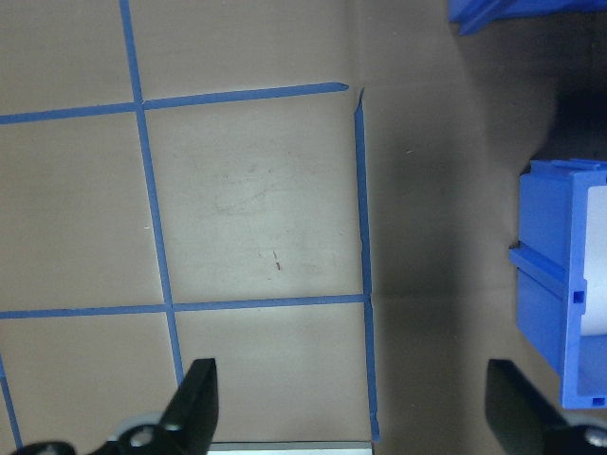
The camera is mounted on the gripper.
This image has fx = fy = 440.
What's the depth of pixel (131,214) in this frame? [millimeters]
511 millimeters.

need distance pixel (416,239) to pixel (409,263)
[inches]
1.2 inches.

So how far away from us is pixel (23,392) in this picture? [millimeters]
574 millimeters.

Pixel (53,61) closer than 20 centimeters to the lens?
No.

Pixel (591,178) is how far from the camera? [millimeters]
350 millimeters.

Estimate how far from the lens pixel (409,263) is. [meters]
0.496 meters.

